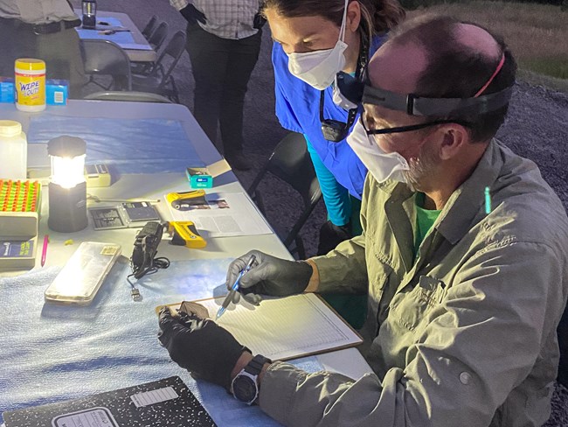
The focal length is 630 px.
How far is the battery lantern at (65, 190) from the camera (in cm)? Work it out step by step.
Opposite edges: (66, 135), (68, 233)
Real size across the view ≈ 23.8 cm
Size in pixels = √((68 - 66)² + (233 - 135)²) = 98 px
Distance = focal length · real size / size in pixels = 630 · 23.8 / 98 = 153.0 cm
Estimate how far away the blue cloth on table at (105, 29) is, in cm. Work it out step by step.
Opposite edges: (77, 29), (133, 38)
Real size across the view ≈ 37.0 cm
Size in pixels = √((133 - 77)² + (38 - 29)²) = 57 px
Distance = focal length · real size / size in pixels = 630 · 37.0 / 57 = 408.9 cm
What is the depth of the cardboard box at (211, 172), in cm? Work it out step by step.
Opposite edges: (188, 180), (231, 168)
Real size across the view ≈ 13.8 cm
Size in pixels = √((231 - 188)² + (180 - 168)²) = 45 px
Distance = focal length · real size / size in pixels = 630 · 13.8 / 45 = 193.2 cm
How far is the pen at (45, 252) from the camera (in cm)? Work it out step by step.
Opposite edges: (47, 235), (41, 266)
Real size across the view ≈ 7.4 cm
Size in pixels = √((47 - 41)² + (266 - 235)²) = 32 px
Distance = focal length · real size / size in pixels = 630 · 7.4 / 32 = 145.7 cm
